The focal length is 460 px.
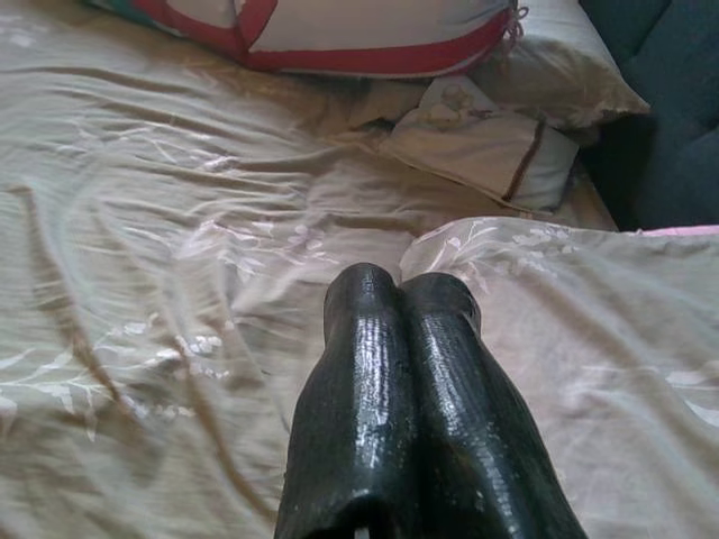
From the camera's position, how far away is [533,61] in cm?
68.0

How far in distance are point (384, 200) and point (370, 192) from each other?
0.079ft

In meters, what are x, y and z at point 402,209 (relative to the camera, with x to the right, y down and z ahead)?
(0.054, -0.083, 0.628)

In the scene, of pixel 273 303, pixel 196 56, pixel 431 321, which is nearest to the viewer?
pixel 431 321

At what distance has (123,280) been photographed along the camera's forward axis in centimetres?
44.0

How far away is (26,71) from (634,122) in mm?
935

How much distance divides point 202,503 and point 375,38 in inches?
23.32

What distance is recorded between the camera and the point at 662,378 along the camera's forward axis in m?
0.346

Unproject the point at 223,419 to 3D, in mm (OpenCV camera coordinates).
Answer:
(-115, 123, 365)

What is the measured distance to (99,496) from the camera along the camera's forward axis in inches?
12.38

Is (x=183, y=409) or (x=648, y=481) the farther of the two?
(x=183, y=409)

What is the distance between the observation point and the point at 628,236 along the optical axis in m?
0.474

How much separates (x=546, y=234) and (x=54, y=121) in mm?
625

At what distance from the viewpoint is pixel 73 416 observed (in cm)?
34.0

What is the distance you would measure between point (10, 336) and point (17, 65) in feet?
1.592

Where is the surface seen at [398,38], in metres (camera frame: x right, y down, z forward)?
(0.047, -0.316, 0.613)

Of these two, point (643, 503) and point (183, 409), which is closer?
point (643, 503)

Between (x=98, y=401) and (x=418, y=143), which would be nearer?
(x=98, y=401)

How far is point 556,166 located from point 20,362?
28.58 inches

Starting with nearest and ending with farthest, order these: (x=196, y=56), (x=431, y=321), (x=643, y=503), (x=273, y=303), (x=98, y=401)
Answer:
(x=431, y=321) → (x=643, y=503) → (x=98, y=401) → (x=273, y=303) → (x=196, y=56)

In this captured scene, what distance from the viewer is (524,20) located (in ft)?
2.293

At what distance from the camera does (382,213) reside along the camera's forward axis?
0.612 meters

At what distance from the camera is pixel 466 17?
0.578 metres
